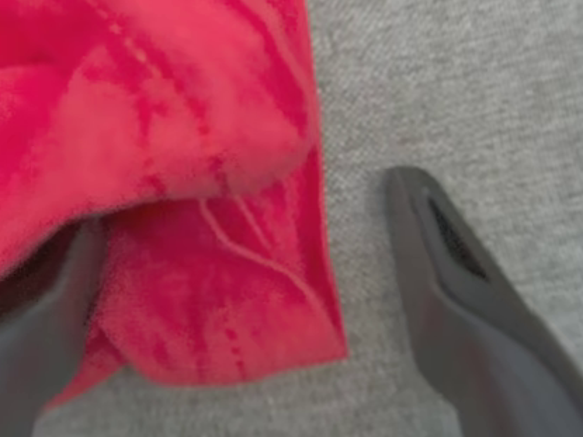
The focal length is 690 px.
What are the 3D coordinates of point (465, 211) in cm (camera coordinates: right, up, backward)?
(2.3, 0.1, -9.6)

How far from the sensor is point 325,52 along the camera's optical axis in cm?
9.6

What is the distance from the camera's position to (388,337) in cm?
9.4

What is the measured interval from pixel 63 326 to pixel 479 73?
6.4cm

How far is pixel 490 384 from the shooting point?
0.258 ft

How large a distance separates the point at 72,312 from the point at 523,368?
0.05 metres

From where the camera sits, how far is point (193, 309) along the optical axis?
0.09 m

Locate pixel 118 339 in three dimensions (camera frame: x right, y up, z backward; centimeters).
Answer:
(-2.2, -1.5, -8.8)

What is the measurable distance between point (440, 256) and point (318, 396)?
0.02 m

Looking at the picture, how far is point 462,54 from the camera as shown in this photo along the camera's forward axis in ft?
0.32

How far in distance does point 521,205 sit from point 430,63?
0.074 ft

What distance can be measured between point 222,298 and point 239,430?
0.02 meters

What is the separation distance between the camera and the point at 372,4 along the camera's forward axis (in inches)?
3.81

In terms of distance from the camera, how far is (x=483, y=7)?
3.85 inches

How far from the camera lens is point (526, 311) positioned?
0.272ft

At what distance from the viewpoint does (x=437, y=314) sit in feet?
0.28

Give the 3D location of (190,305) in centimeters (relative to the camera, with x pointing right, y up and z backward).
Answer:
(-1.3, -1.1, -8.8)

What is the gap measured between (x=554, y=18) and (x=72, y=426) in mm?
85
